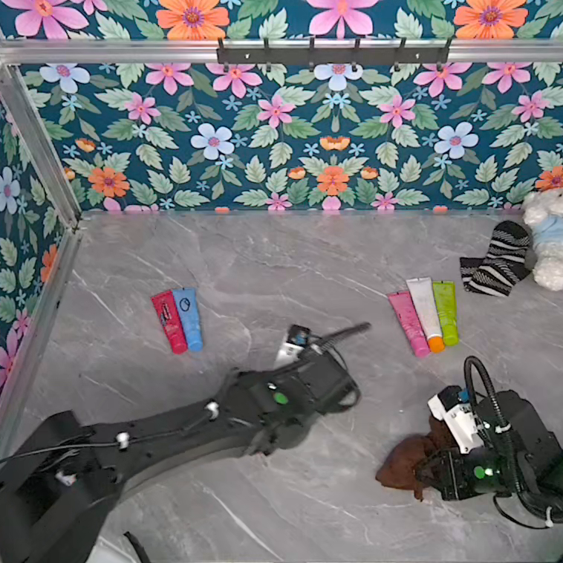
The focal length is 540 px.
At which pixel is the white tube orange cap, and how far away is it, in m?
(424, 296), 1.062 m
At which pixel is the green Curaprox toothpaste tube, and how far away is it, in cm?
(445, 291), 108.2 cm
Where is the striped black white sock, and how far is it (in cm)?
(510, 258), 111.8 cm
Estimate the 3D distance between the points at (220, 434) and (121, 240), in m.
0.756
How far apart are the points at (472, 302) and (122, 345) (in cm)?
68.0
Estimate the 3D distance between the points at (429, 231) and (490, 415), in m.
0.596
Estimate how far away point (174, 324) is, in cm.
101.8
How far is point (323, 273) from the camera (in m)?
1.116
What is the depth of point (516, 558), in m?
0.791
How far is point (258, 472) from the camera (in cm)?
86.8
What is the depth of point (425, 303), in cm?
104.9
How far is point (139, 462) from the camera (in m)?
0.469
